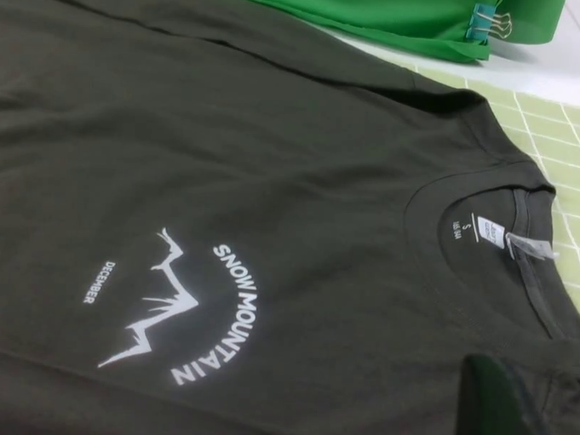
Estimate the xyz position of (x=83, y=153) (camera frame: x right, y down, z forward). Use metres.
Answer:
(-0.116, -0.036, 0.379)

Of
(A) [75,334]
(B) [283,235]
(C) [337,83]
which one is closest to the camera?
(A) [75,334]

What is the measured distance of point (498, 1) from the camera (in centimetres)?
61.9

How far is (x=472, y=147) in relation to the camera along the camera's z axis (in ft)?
1.65

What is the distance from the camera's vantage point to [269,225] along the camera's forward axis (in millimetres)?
369

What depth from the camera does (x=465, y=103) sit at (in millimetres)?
529

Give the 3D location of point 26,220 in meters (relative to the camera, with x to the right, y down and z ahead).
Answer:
(-0.128, 0.002, 0.328)

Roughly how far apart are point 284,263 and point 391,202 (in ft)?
0.34

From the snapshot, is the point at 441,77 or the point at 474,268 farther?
the point at 441,77

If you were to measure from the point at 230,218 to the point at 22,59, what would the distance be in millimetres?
190

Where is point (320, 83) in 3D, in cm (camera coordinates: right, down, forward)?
(2.5, -10.8, 52.6)

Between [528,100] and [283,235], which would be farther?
[528,100]

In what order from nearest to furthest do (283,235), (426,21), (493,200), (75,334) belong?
1. (75,334)
2. (283,235)
3. (493,200)
4. (426,21)

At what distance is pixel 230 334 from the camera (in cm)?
30.2

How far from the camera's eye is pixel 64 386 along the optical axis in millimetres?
261

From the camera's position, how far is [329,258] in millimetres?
359

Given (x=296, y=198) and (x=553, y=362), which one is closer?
(x=553, y=362)

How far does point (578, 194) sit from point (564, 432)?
24.4 cm

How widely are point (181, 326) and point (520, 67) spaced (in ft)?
1.70

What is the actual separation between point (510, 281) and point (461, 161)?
5.04 inches

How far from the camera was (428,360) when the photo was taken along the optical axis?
0.32m

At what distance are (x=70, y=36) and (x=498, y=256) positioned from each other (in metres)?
0.33

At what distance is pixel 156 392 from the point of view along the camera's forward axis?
26.9cm
